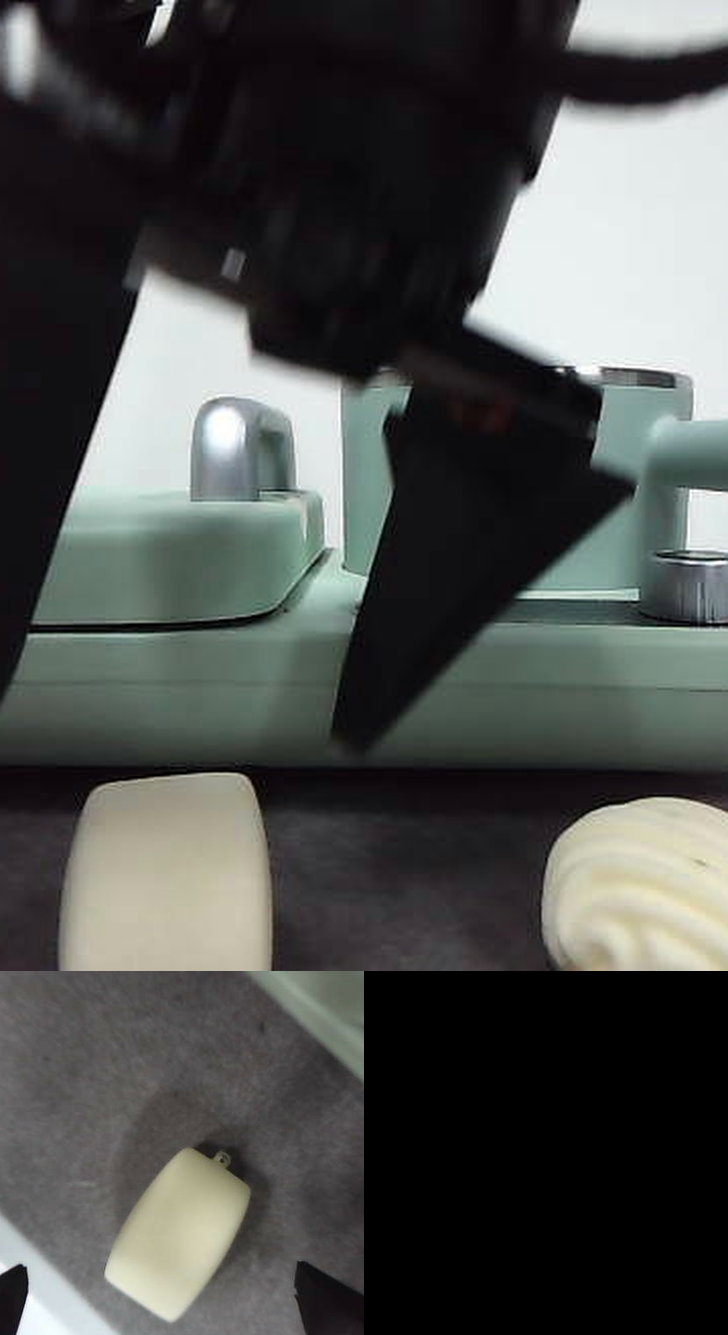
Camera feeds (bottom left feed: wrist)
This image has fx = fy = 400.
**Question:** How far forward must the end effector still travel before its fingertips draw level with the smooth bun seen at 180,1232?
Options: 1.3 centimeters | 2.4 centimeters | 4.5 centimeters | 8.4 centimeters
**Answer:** 2.4 centimeters

